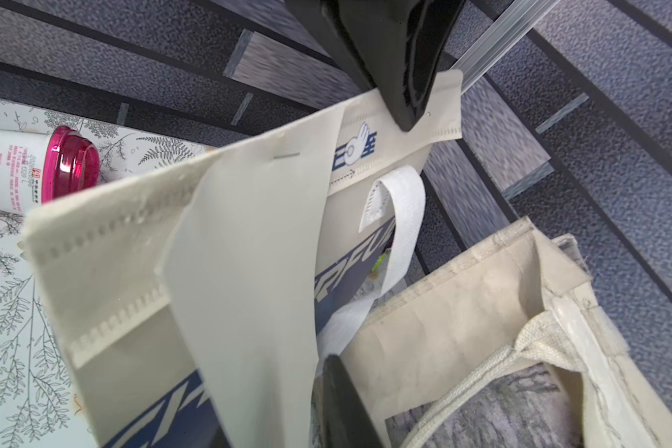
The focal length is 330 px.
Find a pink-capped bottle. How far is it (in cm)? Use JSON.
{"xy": [8, 170], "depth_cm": 29.6}
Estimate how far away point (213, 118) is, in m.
0.56
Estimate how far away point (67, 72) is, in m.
0.44
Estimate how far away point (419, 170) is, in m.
0.18
